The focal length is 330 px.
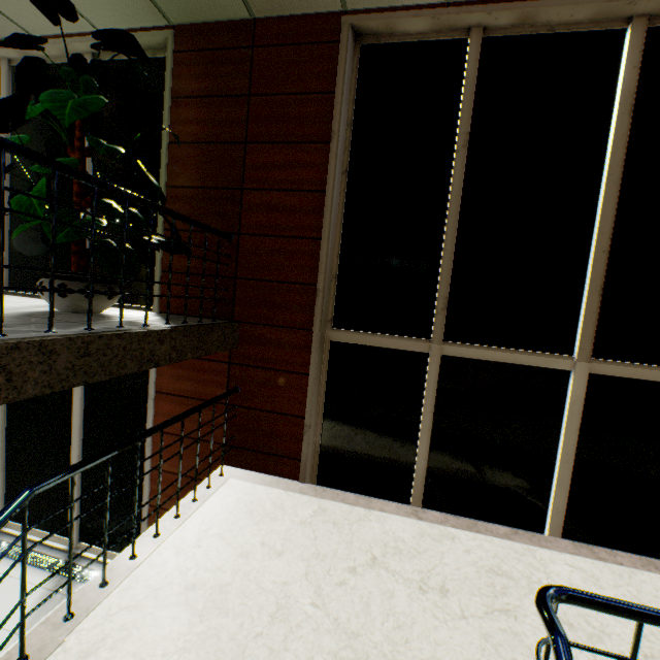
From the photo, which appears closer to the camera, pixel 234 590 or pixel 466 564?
pixel 234 590

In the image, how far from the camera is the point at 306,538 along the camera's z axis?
2912mm

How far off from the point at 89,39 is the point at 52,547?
263 inches

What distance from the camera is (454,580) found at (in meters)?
2.62

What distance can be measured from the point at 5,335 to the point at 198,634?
6.73 feet

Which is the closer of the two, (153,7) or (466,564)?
(466,564)

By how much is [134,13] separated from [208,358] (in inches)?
154

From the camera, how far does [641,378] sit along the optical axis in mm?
3172

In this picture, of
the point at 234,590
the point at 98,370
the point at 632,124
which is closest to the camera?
the point at 98,370

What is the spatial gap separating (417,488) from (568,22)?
15.9ft

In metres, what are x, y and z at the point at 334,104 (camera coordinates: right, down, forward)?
(0.05, -2.35, 3.44)

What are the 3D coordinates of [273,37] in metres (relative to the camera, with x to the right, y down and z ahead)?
(-0.60, -3.14, 3.55)

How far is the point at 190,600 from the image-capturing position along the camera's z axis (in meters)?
2.23

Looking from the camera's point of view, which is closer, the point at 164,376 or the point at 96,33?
the point at 96,33

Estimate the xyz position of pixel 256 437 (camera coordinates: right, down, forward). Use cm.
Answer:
(-87, 127, 389)

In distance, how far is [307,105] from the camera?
138 inches

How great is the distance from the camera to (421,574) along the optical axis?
8.66 feet

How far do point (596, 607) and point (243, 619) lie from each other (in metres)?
1.97

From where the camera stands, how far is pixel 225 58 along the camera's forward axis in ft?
12.1

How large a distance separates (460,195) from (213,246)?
9.05ft

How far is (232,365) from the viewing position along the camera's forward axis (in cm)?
390

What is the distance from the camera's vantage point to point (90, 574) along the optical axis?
14.1 ft

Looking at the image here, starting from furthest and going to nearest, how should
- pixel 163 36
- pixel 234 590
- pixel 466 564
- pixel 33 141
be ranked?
pixel 33 141, pixel 163 36, pixel 466 564, pixel 234 590
